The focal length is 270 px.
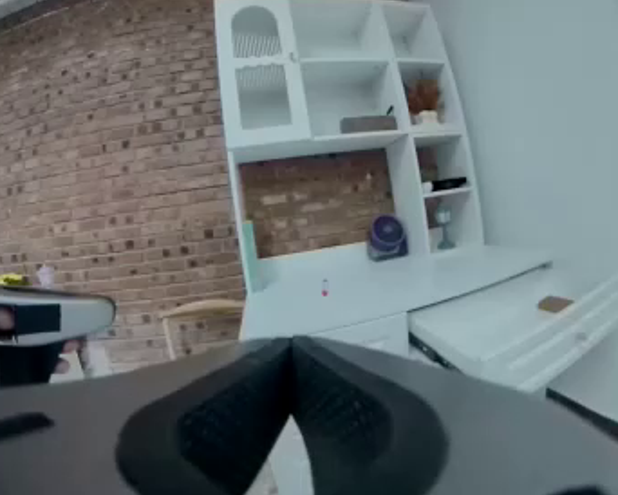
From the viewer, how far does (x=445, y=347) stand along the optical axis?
0.541m

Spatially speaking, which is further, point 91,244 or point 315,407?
point 91,244

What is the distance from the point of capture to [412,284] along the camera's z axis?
0.807 metres

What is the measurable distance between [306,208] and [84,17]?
1.681 m

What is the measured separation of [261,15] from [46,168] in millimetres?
1275

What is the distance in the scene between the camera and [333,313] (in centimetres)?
68.7

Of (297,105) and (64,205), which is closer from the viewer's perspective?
(297,105)

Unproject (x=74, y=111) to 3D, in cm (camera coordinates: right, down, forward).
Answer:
(-117.6, -63.7, 97.6)

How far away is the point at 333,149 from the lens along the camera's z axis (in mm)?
1104

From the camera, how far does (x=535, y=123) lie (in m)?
0.783

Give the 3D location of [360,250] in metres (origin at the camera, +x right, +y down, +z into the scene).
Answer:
(0.233, 0.015, 1.232)

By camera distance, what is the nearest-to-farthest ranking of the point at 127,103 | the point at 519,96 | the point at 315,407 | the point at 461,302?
the point at 315,407
the point at 461,302
the point at 519,96
the point at 127,103

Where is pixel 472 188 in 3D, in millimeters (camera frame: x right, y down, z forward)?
(696, -228, 1044)

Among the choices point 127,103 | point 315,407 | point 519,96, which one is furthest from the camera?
point 127,103

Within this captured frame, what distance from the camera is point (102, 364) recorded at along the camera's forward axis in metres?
1.149

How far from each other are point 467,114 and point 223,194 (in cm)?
119.2

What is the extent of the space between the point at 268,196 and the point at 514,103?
3.652 feet

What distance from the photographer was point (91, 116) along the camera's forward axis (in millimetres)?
999

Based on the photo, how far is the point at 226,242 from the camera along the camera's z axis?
1.192 meters

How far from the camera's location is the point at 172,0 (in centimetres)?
98.4

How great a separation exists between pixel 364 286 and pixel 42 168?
1.588 meters

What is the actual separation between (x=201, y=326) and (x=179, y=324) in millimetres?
102

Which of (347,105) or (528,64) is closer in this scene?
(528,64)
